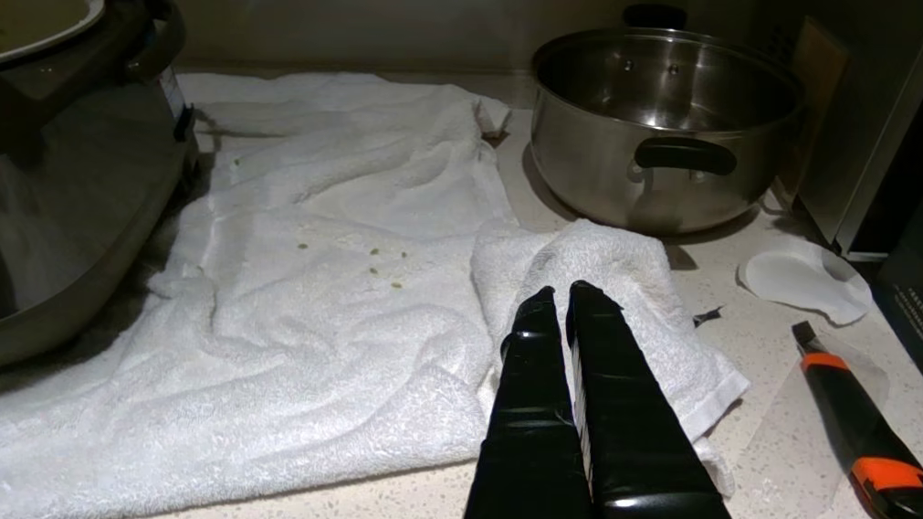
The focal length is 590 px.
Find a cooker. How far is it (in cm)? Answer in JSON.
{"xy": [48, 201], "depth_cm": 34.4}
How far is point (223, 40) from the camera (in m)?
0.704
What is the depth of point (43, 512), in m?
0.325
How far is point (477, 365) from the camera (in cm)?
40.9
